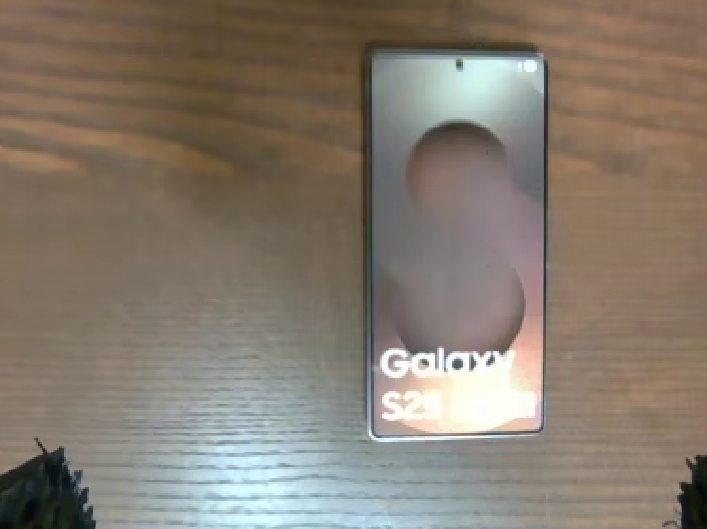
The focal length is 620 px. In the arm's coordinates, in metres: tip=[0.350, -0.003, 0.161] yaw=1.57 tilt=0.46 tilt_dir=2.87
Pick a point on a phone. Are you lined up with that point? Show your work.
Phone: at (454, 112)
Where the gripper would land: (314, 349)
Gap right in the picture ≈ 0.057 m
Gap up in the picture ≈ 0.101 m
Picture right, in the arm's axes = (cos(yaw), sin(yaw)) = (cos(1.57), sin(1.57)) = (0.001, 1.000)
Picture up, in the arm's axes = (-sin(yaw), cos(yaw)) = (-1.000, 0.001)
Move = gap right · picture right + gap up · picture up = 0.057 · (0.001, 1.000) + 0.101 · (-1.000, 0.001) = (-0.101, 0.057) m
New position = tip + move = (0.350, -0.003) + (-0.101, 0.057) = (0.249, 0.054) m
Length of the move = √((-0.101)² + 0.057²) = 0.116 m
Lined up (within 0.02 m)? 0.116 ≥ 0.02, so no
